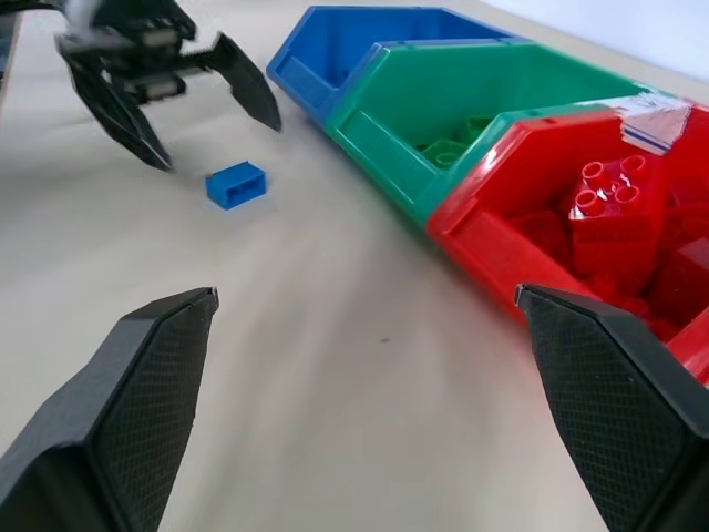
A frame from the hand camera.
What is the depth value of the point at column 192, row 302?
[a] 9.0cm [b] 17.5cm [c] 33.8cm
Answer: [a] 9.0cm
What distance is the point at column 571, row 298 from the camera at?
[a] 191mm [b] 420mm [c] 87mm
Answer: [c] 87mm
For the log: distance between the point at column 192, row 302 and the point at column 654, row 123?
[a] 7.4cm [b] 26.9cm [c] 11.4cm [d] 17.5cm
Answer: [b] 26.9cm
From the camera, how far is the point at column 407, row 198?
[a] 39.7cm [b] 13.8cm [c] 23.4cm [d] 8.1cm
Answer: [c] 23.4cm
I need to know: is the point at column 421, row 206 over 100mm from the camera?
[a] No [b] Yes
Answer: [b] Yes
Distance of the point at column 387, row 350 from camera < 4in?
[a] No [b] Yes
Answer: [a] No
